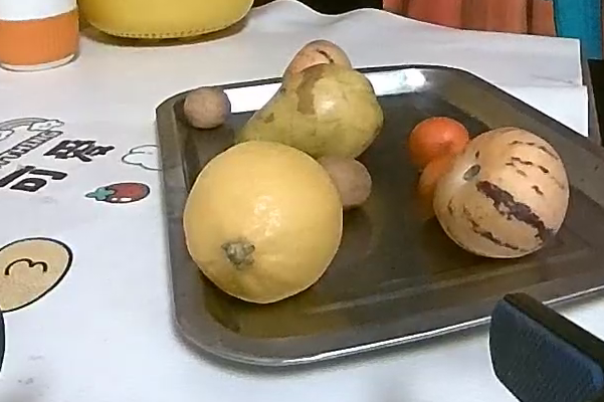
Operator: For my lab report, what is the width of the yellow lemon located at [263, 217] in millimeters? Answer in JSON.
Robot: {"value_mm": 53}
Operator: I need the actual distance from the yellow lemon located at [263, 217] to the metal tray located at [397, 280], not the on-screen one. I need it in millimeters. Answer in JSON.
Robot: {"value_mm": 64}
